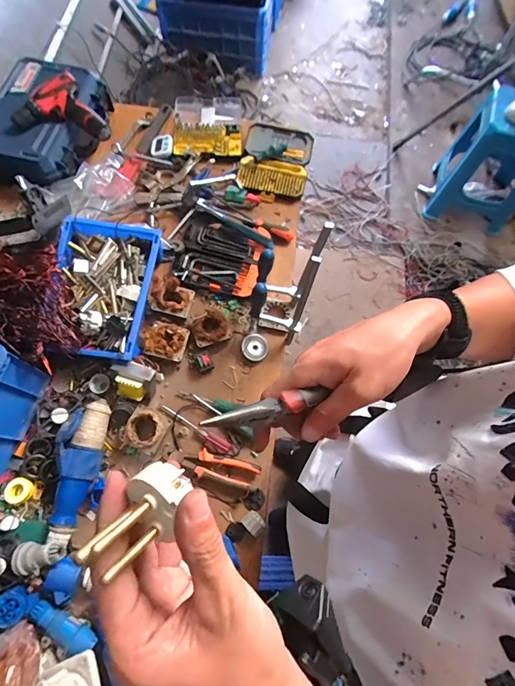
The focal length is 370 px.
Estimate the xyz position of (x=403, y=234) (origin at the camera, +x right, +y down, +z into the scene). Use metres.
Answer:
(0.754, -0.560, 1.944)

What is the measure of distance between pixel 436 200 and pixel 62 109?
6.199 ft

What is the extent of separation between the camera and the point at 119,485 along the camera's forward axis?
0.19 meters

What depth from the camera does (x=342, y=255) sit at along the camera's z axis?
1.89 meters

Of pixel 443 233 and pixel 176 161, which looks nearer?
pixel 176 161

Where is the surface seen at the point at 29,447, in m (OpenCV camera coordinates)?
(-0.459, 0.212, 0.746)

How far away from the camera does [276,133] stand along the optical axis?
3.555 ft

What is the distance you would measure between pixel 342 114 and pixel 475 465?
263.3 cm

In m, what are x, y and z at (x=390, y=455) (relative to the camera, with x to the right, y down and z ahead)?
(0.139, 0.118, 0.388)

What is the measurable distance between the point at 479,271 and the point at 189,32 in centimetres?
219.1

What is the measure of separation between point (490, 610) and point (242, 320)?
28.68 inches

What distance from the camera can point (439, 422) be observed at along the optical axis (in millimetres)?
369

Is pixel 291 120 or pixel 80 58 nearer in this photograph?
pixel 80 58

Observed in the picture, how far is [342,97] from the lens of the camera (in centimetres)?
245.8

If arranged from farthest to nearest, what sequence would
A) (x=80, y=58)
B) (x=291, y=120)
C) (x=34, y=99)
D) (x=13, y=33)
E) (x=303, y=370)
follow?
(x=291, y=120) > (x=80, y=58) > (x=13, y=33) > (x=34, y=99) > (x=303, y=370)

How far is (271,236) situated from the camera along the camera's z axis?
961 mm

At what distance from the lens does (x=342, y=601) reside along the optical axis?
36.9cm

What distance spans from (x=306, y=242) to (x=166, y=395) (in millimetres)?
1336

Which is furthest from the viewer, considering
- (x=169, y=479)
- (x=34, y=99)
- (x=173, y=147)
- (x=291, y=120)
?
(x=291, y=120)

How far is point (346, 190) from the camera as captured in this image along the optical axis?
6.973 ft

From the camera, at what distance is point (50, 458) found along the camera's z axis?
74.5cm

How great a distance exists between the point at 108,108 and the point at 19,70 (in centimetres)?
23.6
